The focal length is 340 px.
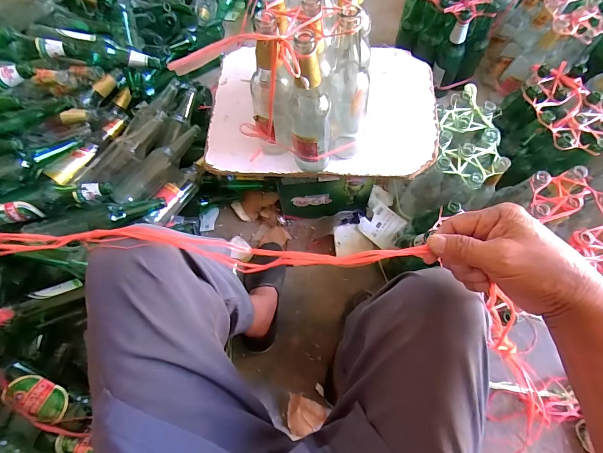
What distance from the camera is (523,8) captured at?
0.89m

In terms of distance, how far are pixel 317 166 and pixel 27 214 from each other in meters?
0.56

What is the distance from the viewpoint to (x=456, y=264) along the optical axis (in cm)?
31.1

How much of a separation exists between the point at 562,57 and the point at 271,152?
80.0cm

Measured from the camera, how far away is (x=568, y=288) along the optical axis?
25.5 centimetres

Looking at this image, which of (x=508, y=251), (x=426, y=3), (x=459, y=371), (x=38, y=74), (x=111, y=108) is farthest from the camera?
(x=426, y=3)

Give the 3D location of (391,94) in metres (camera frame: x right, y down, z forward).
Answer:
(0.185, -0.271, 0.697)

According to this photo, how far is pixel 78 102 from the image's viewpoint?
2.525 feet

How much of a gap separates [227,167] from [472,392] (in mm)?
525

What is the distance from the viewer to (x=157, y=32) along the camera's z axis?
1.03 m

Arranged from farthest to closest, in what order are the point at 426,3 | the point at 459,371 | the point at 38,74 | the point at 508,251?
the point at 426,3
the point at 38,74
the point at 459,371
the point at 508,251

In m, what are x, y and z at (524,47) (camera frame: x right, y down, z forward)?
(0.593, -0.476, 0.897)

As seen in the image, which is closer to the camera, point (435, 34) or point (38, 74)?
point (38, 74)

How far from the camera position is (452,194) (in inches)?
28.75

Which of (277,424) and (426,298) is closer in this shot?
(426,298)

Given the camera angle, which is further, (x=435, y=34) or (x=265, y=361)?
(x=435, y=34)

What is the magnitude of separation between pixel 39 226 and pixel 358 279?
67.1 centimetres

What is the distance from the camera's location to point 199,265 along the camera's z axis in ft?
1.42

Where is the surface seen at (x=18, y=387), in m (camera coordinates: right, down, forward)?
(-0.450, 0.255, 0.537)

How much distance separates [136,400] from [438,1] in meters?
1.03

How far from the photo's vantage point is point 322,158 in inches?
24.18

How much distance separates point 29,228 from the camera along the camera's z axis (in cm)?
63.0

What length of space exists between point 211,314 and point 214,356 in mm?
51
